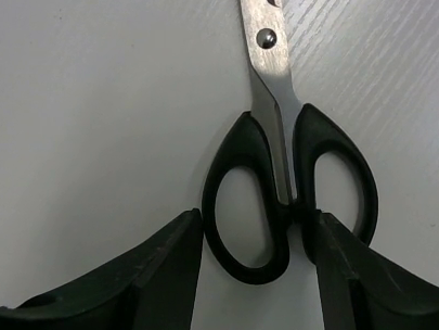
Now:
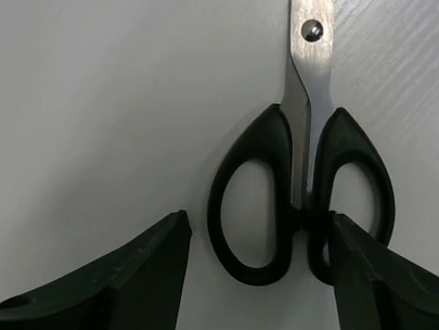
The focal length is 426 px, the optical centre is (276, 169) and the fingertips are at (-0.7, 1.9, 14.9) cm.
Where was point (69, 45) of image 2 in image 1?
[60, 92]
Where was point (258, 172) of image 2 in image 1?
[244, 177]
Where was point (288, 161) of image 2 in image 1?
[269, 162]
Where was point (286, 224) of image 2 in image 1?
[277, 221]
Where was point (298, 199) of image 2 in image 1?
[285, 195]
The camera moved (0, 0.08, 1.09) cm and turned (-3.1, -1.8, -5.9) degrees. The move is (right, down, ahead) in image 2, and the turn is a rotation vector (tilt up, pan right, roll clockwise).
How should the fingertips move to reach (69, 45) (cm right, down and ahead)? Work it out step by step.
Match in image 1: (60, 92)
Lens distortion: small
With the camera's turn undone = (60, 92) rotated by (3.1, 1.8, 5.9) degrees = (84, 48)
Shift in x = 84 - 69 = 15 px
Pixels from centre = 84 - 276 = -192 px
Depth = (focal length * move right - pixels from centre * move ahead) / shift = (426 * 0 - (-192) * 1.09) / 15 = (0 - (-209.28)) / 15 = 209.28 / 15 = 14.0 cm
Right of the camera = (x - centre x) * depth / focal length = (69 - 276) * 14.0 / 426 = -6.8 cm
Down from the camera = (y - centre y) * depth / focal length = (45 - 169) * 14.0 / 426 = -4.1 cm
Offset = (right, down, depth) - fingertips = (-6.8, -4.1, 14.0) - (-0.7, 1.9, 14.9) = (-6.1, -6.0, -0.9) cm
Between the fingers? no
